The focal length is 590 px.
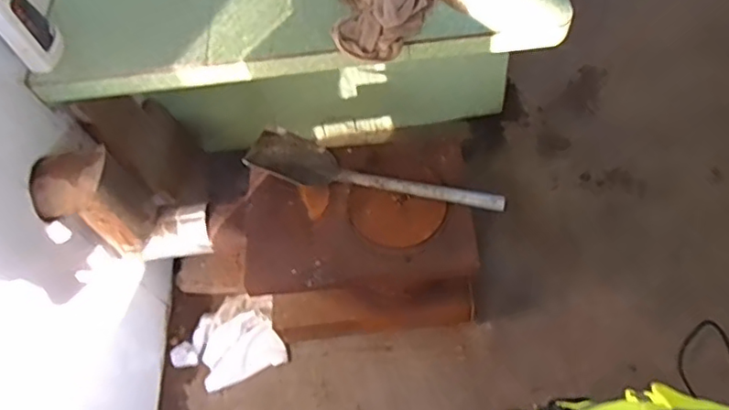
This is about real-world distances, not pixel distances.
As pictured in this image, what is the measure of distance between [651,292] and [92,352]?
1276 mm

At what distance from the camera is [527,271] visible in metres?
1.50

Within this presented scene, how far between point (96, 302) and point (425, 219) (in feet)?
2.23

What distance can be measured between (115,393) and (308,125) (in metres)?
0.81

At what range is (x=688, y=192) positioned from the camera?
1.53 m

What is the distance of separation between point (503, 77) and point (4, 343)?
127.8cm

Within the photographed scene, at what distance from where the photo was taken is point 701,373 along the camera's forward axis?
125.2 centimetres

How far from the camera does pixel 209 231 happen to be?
115.8 cm

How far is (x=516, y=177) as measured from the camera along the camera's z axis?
157.3cm

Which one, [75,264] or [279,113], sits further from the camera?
[279,113]

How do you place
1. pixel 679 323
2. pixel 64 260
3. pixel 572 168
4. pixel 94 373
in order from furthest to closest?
1. pixel 572 168
2. pixel 679 323
3. pixel 94 373
4. pixel 64 260

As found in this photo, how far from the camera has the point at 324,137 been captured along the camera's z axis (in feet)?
5.46

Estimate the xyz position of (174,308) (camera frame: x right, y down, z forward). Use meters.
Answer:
(-0.442, 0.239, 1.489)

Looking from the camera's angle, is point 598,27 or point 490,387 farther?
point 598,27

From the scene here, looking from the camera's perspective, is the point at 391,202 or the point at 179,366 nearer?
the point at 391,202

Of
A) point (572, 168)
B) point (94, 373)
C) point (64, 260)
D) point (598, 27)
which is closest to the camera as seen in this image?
point (64, 260)

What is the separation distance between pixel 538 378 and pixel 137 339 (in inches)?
34.51

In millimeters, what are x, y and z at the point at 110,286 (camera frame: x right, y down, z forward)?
(-509, 160, 1286)

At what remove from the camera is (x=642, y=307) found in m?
1.46

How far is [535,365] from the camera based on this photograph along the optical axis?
1350mm

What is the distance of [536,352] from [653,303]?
0.35 m

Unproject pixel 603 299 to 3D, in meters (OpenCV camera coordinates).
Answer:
(0.578, 0.225, 1.391)

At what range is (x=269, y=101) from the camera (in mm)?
1569
